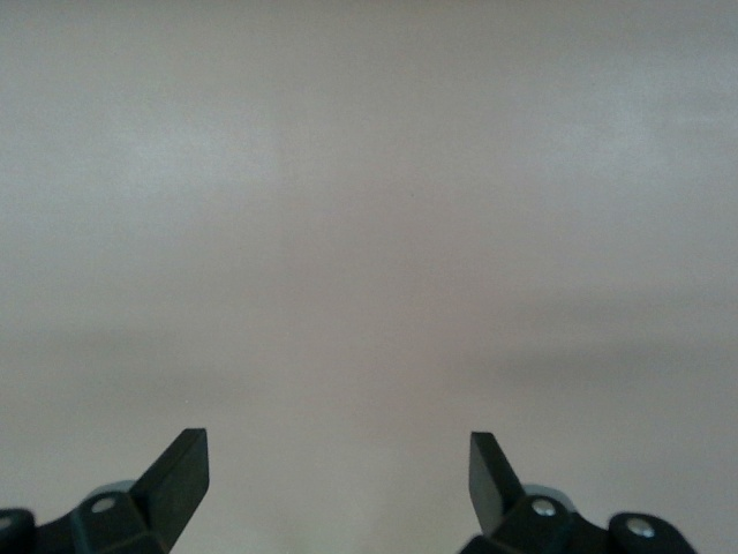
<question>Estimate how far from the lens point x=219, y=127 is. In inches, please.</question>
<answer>It's about 21.1in away.</answer>
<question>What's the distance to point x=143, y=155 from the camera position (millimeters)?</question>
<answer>It's 544mm away.</answer>
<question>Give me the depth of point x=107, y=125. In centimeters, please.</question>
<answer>Roughly 54.0cm from the viewpoint.</answer>
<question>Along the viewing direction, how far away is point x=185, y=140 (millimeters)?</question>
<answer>I'd estimate 539mm.</answer>
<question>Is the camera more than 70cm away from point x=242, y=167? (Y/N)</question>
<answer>N</answer>
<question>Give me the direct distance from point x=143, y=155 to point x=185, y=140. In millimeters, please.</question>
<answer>They're about 56mm apart.</answer>
